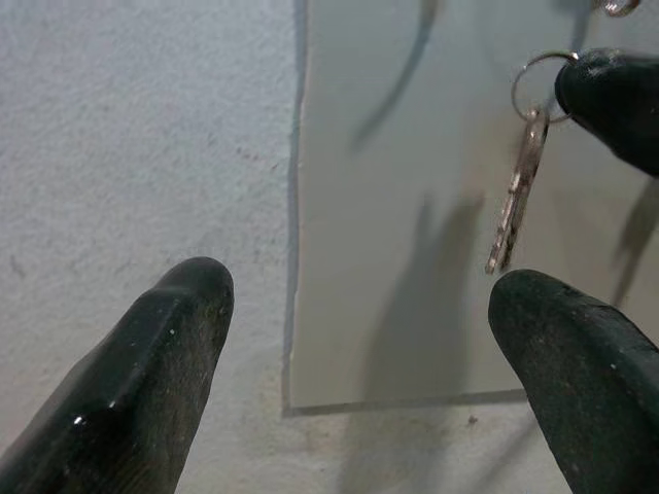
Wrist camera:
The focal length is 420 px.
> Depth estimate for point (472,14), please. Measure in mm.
~144 mm
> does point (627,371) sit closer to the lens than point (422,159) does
yes
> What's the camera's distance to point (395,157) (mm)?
~153 mm
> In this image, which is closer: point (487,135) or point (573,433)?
point (573,433)
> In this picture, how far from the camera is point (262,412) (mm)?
~181 mm
